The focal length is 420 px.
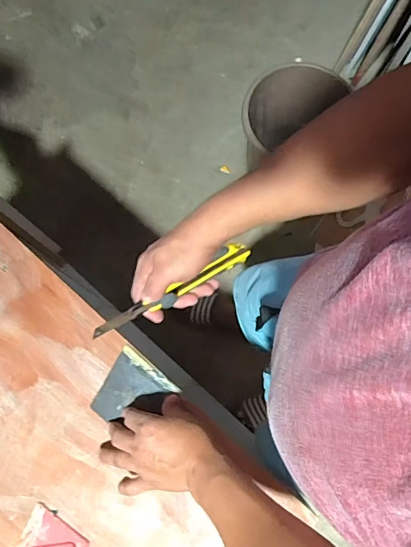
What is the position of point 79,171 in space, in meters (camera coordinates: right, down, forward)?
(-0.448, -0.353, 1.561)

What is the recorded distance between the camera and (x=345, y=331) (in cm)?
25.8

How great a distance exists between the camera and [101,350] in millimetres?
562

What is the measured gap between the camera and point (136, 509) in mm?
506

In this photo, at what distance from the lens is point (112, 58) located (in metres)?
1.684

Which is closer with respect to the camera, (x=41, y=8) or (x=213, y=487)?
(x=213, y=487)

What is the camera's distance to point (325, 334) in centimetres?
26.9

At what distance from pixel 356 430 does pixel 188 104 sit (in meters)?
1.571

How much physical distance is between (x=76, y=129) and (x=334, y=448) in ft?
4.975

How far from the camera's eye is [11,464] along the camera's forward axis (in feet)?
1.735

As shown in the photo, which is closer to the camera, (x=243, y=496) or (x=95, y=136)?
(x=243, y=496)

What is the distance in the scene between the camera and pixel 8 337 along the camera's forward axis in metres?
0.571

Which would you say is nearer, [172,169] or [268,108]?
[268,108]

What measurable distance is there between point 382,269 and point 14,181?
1513 mm

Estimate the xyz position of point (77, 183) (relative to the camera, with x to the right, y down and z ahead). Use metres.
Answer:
(-0.457, -0.315, 1.563)

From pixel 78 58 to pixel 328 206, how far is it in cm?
154.2

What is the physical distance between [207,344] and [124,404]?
69.5cm

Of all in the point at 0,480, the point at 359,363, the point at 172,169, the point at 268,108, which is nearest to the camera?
the point at 359,363

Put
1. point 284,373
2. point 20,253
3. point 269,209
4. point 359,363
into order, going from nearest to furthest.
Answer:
point 359,363, point 284,373, point 269,209, point 20,253

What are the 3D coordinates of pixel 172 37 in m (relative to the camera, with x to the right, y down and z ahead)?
(-0.120, -0.883, 1.712)

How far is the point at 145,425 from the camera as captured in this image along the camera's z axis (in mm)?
458

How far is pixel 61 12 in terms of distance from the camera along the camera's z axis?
182.2 cm

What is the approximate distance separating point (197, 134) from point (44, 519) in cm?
134.3
